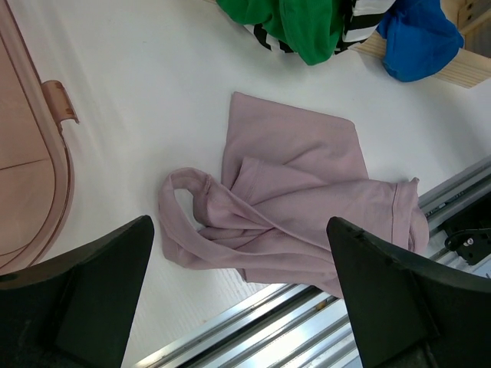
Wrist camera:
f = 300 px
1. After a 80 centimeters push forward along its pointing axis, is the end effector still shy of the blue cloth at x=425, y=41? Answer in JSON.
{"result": false}
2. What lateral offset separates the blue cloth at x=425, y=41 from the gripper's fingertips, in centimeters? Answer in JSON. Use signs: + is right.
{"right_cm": 25.2}
